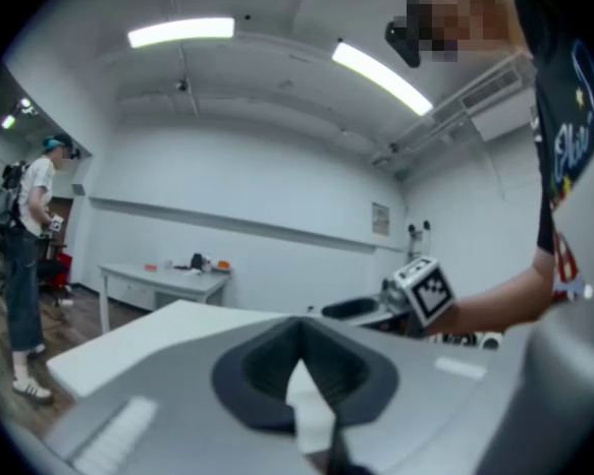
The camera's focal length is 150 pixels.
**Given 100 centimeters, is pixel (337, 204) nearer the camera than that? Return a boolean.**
false

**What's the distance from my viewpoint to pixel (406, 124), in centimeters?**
about 179.1 centimeters

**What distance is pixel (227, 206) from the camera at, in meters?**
about 1.875 meters

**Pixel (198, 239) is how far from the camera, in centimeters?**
about 180.8 centimeters

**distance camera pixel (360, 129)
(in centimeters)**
about 205.7 centimeters

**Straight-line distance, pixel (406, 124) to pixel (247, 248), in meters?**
about 3.060 meters

